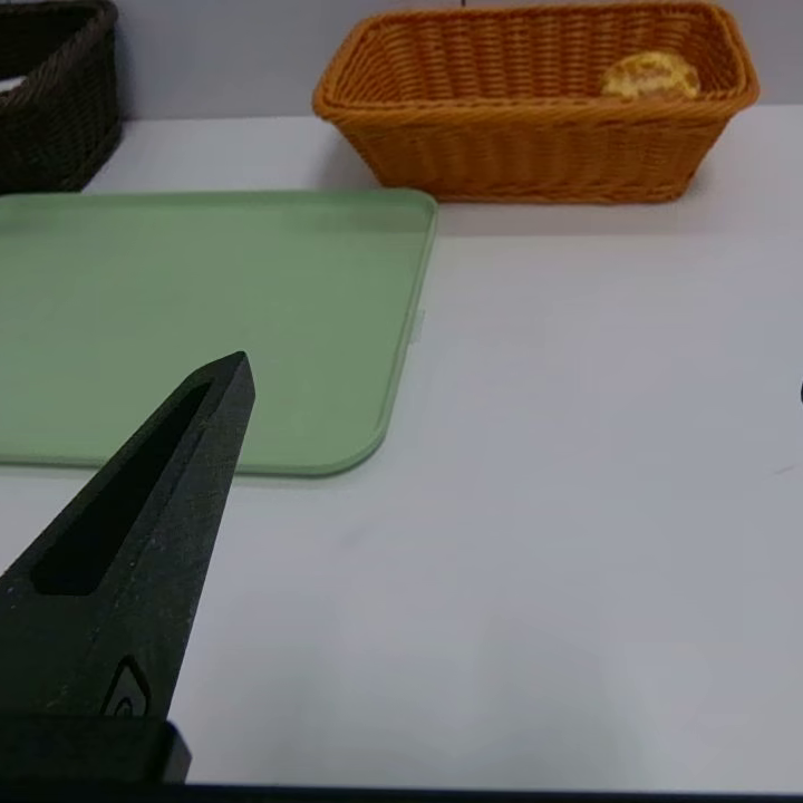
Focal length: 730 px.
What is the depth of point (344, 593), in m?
0.320
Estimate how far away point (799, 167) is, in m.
0.545
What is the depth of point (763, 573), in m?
0.312
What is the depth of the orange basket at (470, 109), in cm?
46.7
